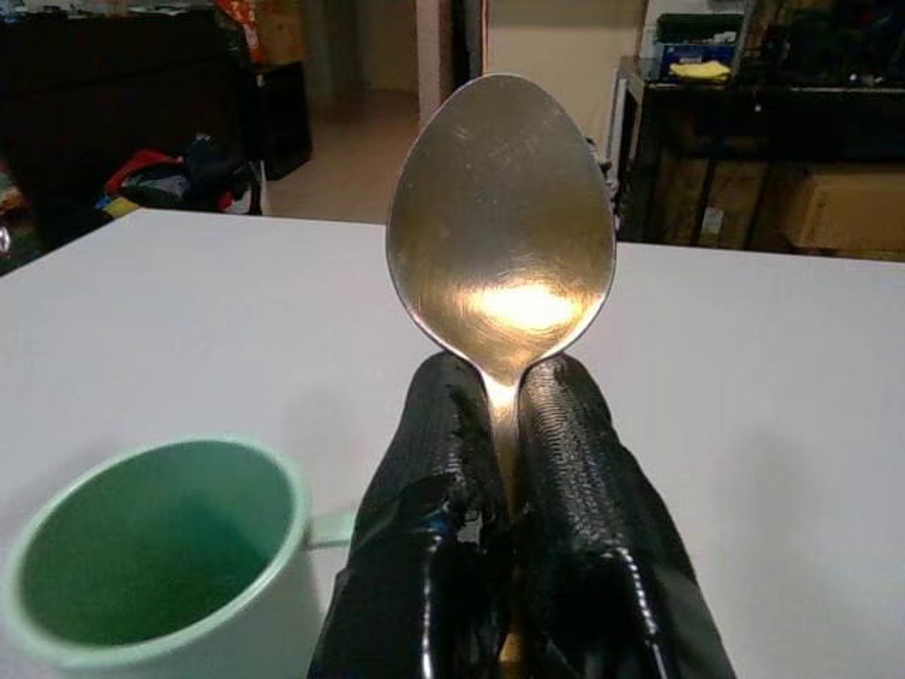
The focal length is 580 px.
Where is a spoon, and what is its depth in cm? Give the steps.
Pixel: (501, 248)
Endpoints: (426, 330), (613, 233)
Apparent size = √((613 - 426)² + (330 - 233)²) = 211 px
True size ≈ 4.0 cm
Depth = focal length · true size / apparent size = 580 · 4.0 / 211 = 11.0 cm
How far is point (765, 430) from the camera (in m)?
0.322
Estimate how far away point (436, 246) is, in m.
0.113
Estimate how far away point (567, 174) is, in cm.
11.3
